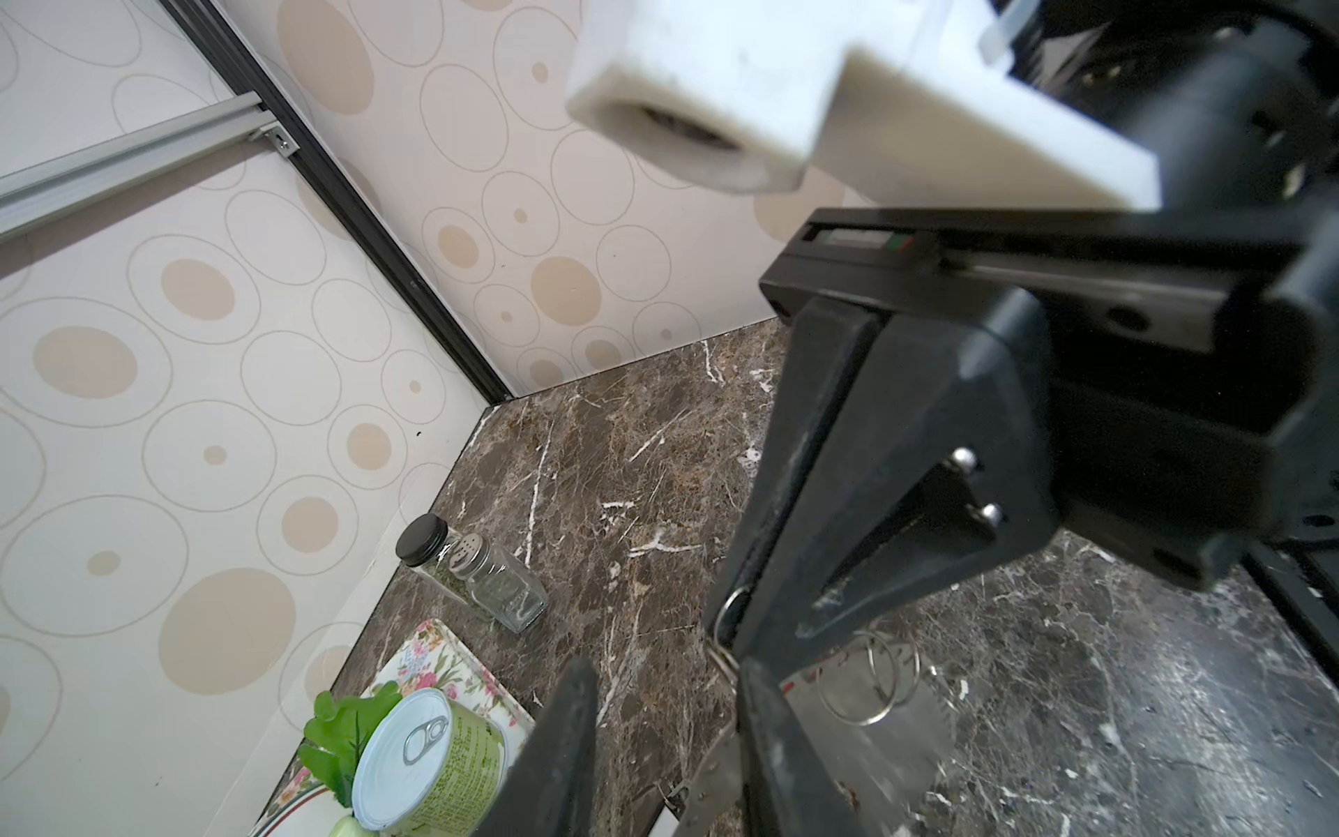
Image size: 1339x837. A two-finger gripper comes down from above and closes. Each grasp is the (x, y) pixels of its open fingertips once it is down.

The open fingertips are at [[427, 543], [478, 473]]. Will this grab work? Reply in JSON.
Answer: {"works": false, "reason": "finger_hits_object"}

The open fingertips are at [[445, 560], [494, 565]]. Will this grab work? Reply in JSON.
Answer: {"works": false, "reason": "finger_hits_object"}

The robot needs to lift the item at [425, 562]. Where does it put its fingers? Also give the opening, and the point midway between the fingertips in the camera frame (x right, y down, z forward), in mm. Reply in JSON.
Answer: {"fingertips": [[435, 596], [464, 514]], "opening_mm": 78, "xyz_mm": [-185, 109, 408]}

